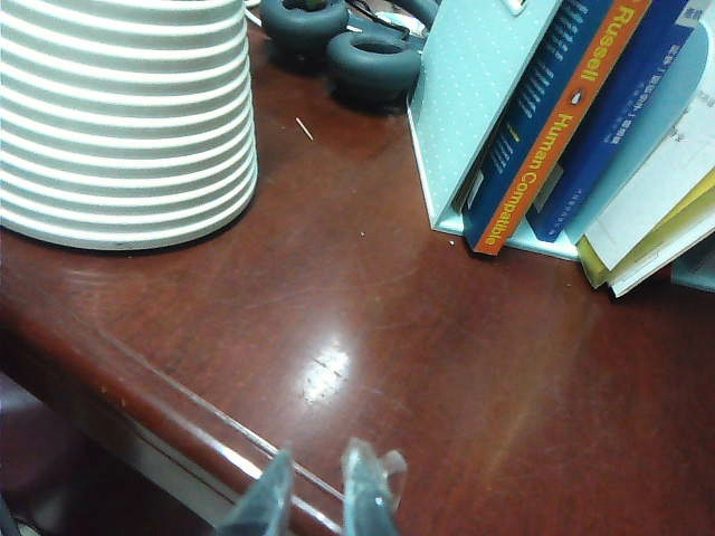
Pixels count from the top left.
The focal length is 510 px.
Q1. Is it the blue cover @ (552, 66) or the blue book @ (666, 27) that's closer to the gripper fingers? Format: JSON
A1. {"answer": "blue cover"}

